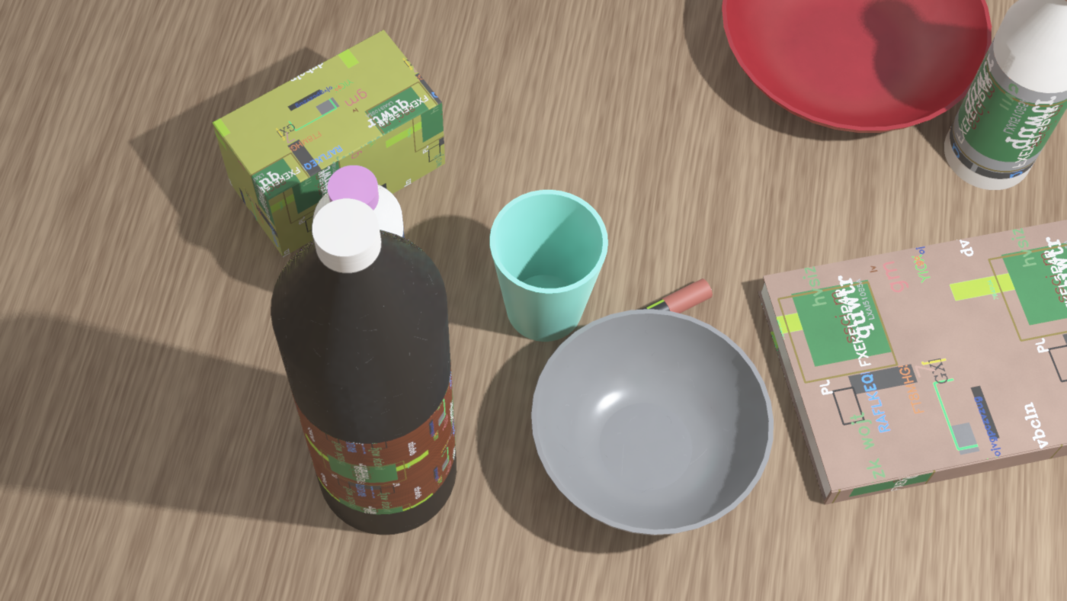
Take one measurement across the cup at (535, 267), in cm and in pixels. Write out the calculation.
True size ≈ 7.1 cm
Opposite edges: (497, 277), (607, 250)
Size in the image = √((607 - 497)² + (277 - 250)²) = 113 px
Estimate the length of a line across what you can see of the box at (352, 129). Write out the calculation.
True size ≈ 14.9 cm
Opposite edges: (239, 195), (428, 85)
Size in the image = √((428 - 239)² + (195 - 85)²) = 219 px
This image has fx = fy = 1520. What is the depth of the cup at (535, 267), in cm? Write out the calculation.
Depth = focal length × true size / size in the image = 1520 × 7.1 / 113 = 95.5 cm
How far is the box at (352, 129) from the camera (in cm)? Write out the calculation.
Depth = focal length × true size / size in the image = 1520 × 14.9 / 219 = 103.4 cm
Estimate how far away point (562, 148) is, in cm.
107.9
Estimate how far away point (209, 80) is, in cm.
109.8
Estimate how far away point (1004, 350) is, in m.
0.990
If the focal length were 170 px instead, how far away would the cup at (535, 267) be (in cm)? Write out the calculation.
Depth = focal length × true size / size in the image = 170 × 7.1 / 113 = 10.7 cm
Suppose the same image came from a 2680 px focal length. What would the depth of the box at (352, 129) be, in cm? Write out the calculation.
Depth = focal length × true size / size in the image = 2680 × 14.9 / 219 = 182.3 cm
